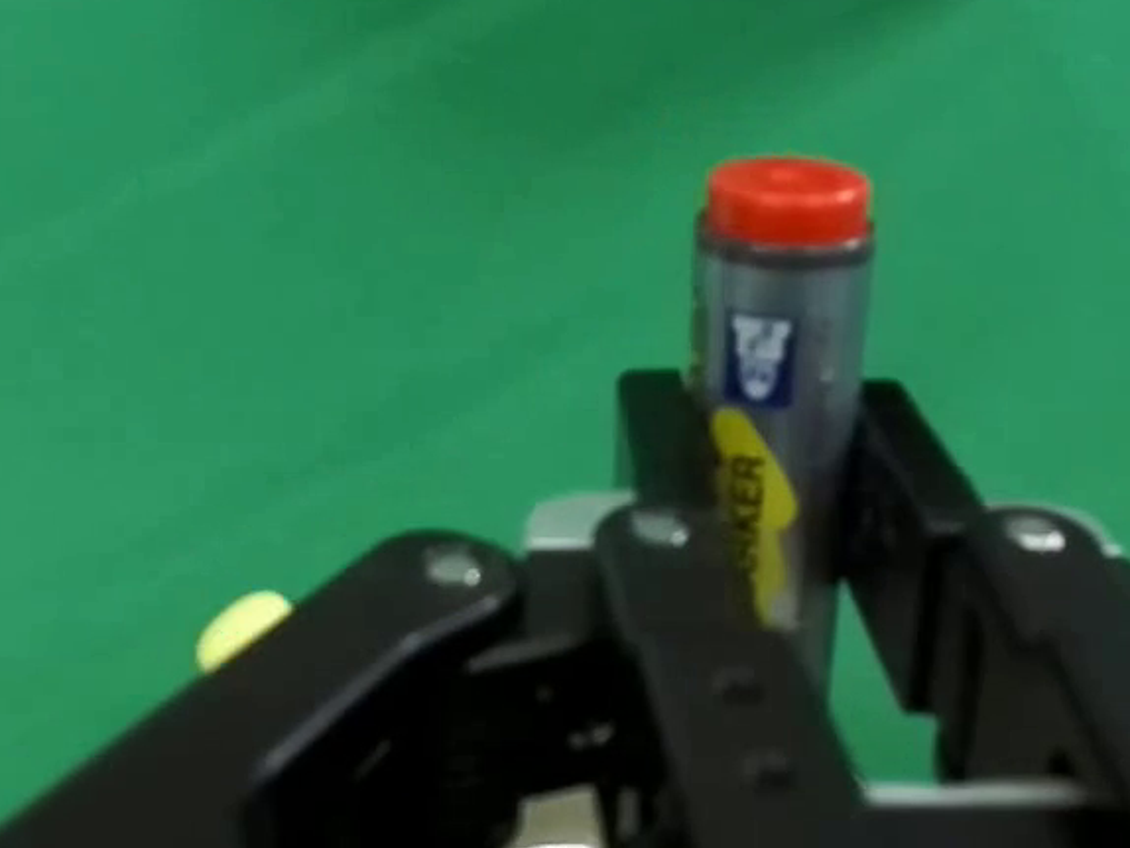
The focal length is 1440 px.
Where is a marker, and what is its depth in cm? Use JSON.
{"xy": [788, 205], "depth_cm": 14.9}
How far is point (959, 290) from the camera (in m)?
0.307
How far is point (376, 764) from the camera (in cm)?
10.6
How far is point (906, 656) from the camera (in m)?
0.142
